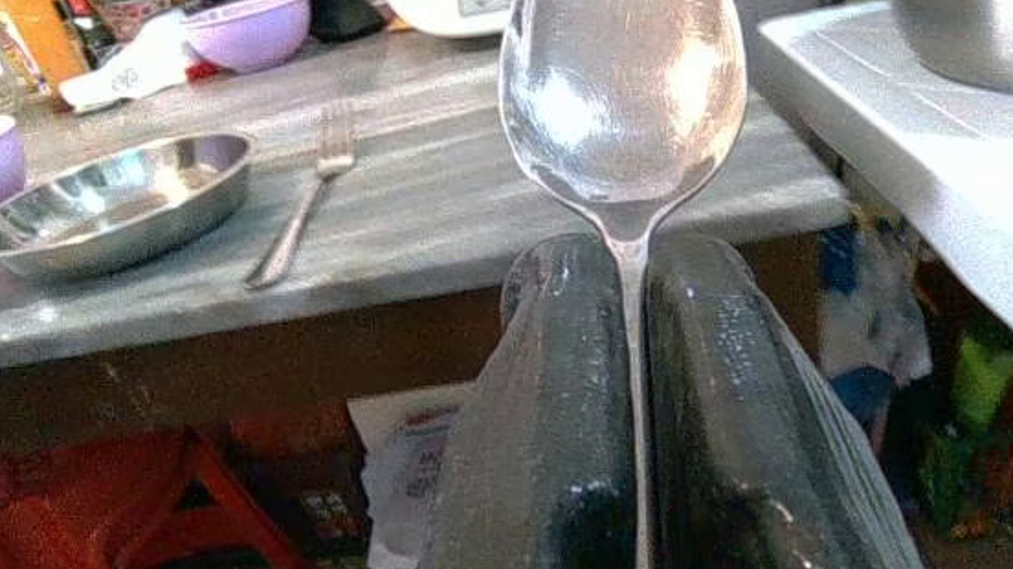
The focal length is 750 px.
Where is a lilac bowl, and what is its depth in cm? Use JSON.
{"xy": [252, 33], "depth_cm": 78.5}
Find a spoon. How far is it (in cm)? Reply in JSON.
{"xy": [623, 87], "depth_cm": 12.0}
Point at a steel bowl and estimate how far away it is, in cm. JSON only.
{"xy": [89, 199], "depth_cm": 46.4}
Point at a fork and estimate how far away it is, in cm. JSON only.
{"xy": [338, 147], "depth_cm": 50.9}
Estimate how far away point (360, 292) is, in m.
0.34
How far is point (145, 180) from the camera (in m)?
0.48
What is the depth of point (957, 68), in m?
0.41
